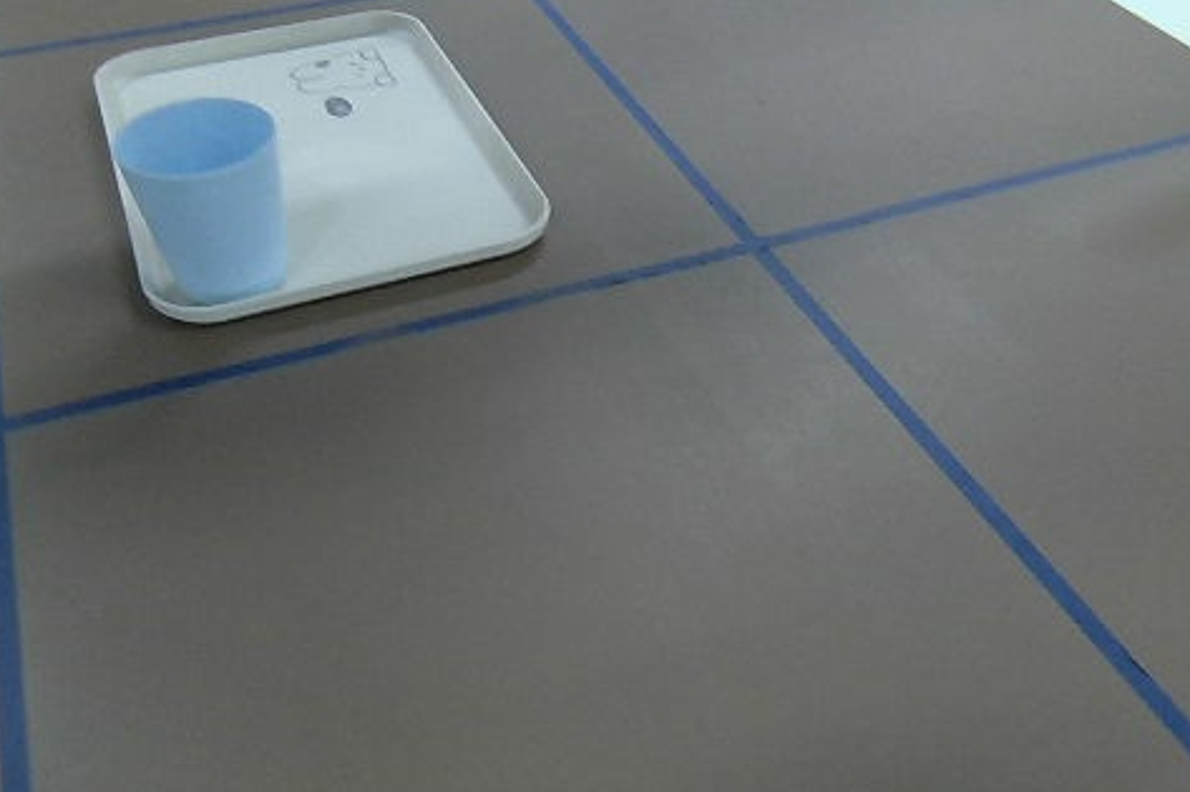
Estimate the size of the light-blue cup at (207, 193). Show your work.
Physical span ~ 10.3 cm
Edge pixels: (185, 101), (234, 298)
Span in the image = sqrt((234 - 185)**2 + (298 - 101)**2) = 203 px
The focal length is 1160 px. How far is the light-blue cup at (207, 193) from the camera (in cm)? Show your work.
Distance = focal length * physical span / span in the image = 1160 * 10.3 / 203 = 58.9 cm
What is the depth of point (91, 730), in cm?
42.5
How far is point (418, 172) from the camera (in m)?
0.70
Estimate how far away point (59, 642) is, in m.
0.45
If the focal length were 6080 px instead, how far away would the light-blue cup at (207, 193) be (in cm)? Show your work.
Distance = focal length * physical span / span in the image = 6080 * 10.3 / 203 = 308.5 cm
